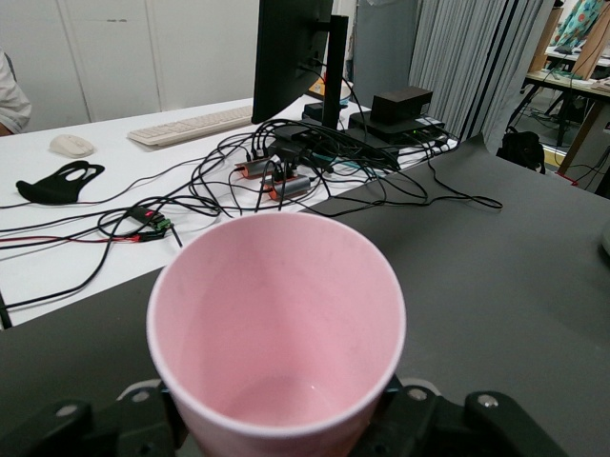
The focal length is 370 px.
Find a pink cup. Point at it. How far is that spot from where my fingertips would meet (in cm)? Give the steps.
Where the fingertips would meet: pixel (284, 372), depth ~ 16.4 cm
Pink cup: pixel (276, 319), depth ~ 15.6 cm
Ahead = object depth - fingertip depth = 15.6 - 16.4 = -0.8 cm
Right of the fingertips ~ -0.3 cm
Down from the fingertips ~ -2.6 cm
Distance = sqrt(ahead**2 + right**2 + down**2) = sqrt((-0.8)**2 + (-0.3)**2 + (-2.6)**2) = 2.7 cm
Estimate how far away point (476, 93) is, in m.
2.10
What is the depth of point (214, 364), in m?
0.14
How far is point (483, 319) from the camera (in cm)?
54.2
